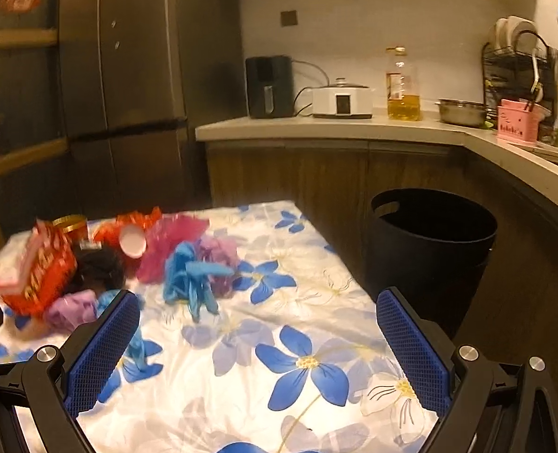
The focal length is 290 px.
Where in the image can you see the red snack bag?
(37, 272)

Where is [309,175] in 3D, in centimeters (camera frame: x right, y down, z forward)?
(11.0, -18.0, 102.1)

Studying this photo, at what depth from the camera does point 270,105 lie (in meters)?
1.20

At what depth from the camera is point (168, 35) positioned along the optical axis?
0.79 metres

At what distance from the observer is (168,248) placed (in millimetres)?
381

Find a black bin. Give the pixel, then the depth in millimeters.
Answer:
(431, 243), 330 millimeters

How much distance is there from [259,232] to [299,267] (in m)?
0.15

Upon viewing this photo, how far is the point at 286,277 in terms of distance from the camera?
40.8 cm

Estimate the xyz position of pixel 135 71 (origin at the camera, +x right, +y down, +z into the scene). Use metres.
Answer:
(-0.527, -0.577, 0.866)

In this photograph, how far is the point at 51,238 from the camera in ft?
0.97

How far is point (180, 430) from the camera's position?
20.0 cm

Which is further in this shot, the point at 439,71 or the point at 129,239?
the point at 439,71

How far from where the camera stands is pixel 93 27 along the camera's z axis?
81.2 cm

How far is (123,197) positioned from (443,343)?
1290 millimetres

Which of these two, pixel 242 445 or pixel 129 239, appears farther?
pixel 129 239

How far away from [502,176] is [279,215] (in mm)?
589

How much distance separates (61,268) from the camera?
281 mm

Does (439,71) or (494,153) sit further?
(439,71)

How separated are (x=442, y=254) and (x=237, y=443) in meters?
0.32
